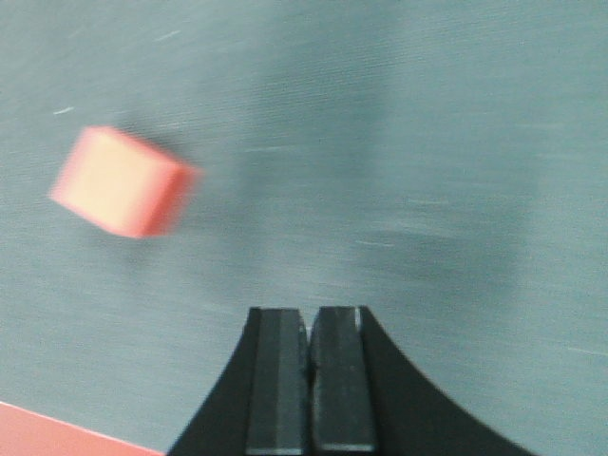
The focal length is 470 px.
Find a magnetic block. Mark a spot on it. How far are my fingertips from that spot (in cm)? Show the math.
Where the fingertips would meet: at (303, 330), depth ≈ 12.0 cm
Magnetic block: at (124, 183), depth ≈ 19.1 cm
Forward = object depth - fingertip depth = 19.1 - 12.0 = 7.1 cm
Right of the fingertips ≈ -7.2 cm
Down from the fingertips ≈ -4.2 cm
Distance = sqrt(forward^2 + right^2 + down^2) = sqrt(7.1^2 + (-7.2)^2 + (-4.2)^2) = 10.9 cm
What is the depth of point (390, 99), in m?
0.21
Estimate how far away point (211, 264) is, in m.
0.22
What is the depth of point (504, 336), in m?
0.20
